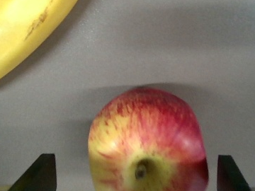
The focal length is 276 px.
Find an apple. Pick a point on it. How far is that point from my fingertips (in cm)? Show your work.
Where the fingertips would meet: at (136, 170), depth ≈ 16.4 cm
Apple: at (148, 156), depth ≈ 14.0 cm
Forward = object depth - fingertip depth = 14.0 - 16.4 = -2.4 cm
Right of the fingertips ≈ 0.8 cm
Down from the fingertips ≈ -1.6 cm
Distance = sqrt(forward^2 + right^2 + down^2) = sqrt((-2.4)^2 + 0.8^2 + (-1.6)^2) = 3.0 cm
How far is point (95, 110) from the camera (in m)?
0.198
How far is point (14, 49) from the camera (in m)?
0.156
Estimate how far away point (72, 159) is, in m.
0.204
